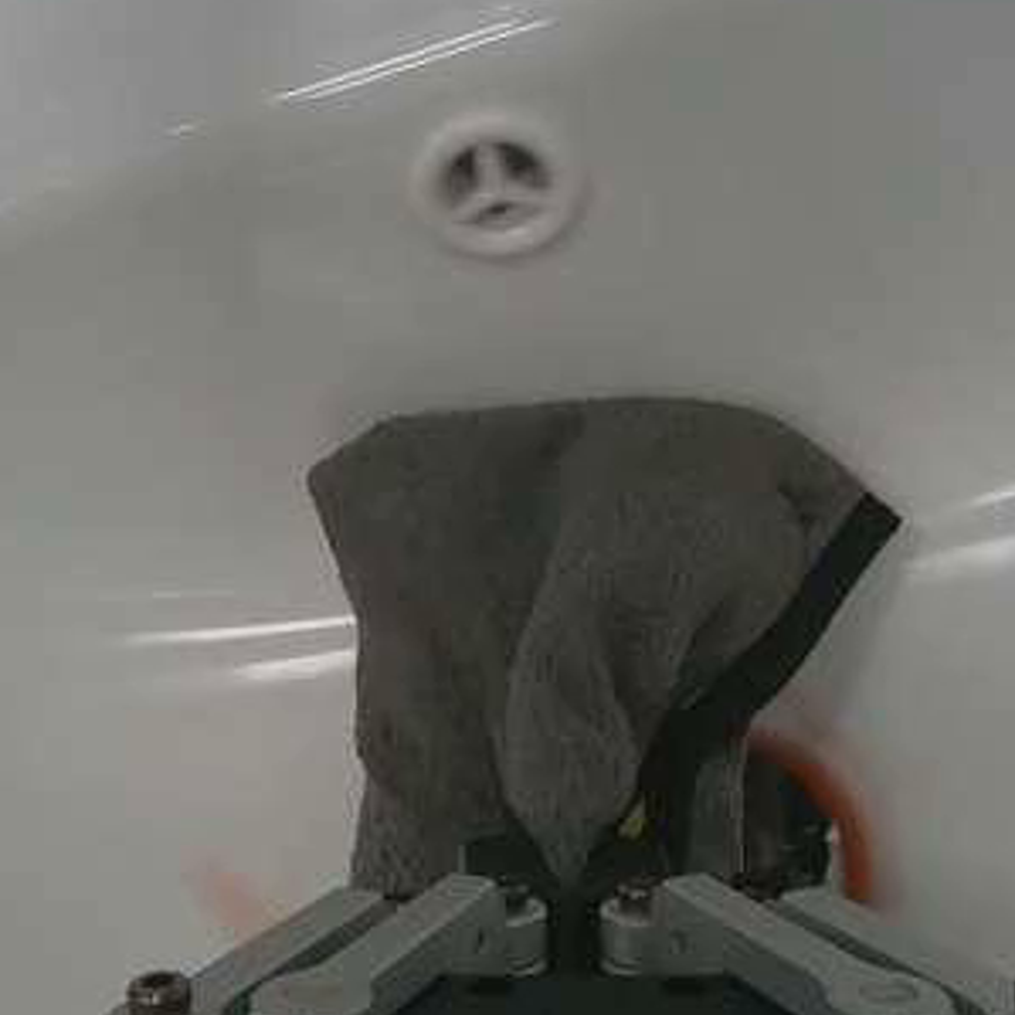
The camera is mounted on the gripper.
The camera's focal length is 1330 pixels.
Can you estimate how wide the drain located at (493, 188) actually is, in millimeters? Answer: 28 millimeters
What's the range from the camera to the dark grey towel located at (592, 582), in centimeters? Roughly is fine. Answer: 20 centimeters
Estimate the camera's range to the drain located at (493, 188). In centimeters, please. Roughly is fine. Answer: 22 centimeters
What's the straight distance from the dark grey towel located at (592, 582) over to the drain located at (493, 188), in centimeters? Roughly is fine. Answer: 7 centimeters
